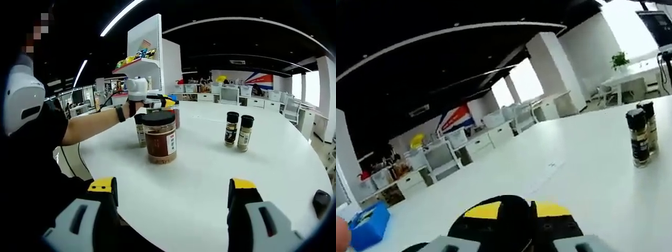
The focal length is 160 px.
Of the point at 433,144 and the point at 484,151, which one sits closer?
the point at 433,144

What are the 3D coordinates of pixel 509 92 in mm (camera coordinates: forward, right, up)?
(5806, 200, 1280)

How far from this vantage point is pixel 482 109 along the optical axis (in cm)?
622.3

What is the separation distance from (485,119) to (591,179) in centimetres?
253.1

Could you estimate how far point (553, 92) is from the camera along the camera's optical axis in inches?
164.78

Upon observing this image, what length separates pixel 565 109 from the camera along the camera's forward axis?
3892 mm

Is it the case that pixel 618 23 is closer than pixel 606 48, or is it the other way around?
pixel 618 23

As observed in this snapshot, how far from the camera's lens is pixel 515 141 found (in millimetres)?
925

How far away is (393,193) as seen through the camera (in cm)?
201.8

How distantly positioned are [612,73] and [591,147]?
456.1 cm

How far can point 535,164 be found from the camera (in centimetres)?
49.0

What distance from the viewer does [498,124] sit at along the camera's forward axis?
262.1 cm

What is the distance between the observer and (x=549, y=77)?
13.379 ft

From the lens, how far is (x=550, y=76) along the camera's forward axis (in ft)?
13.268

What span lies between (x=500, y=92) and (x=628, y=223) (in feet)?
20.090

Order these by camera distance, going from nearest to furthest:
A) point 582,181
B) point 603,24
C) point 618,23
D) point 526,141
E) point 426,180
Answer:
point 582,181 → point 526,141 → point 426,180 → point 618,23 → point 603,24

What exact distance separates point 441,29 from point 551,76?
3.053m

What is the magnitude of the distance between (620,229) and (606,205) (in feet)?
0.195

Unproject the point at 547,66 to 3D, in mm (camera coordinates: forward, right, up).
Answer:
(3981, 1191, 1662)

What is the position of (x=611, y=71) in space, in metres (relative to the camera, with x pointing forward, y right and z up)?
(3.542, 3.105, 1.618)

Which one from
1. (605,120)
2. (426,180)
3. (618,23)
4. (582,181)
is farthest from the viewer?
(618,23)

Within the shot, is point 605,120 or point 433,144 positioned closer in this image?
point 605,120

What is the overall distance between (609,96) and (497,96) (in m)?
4.586
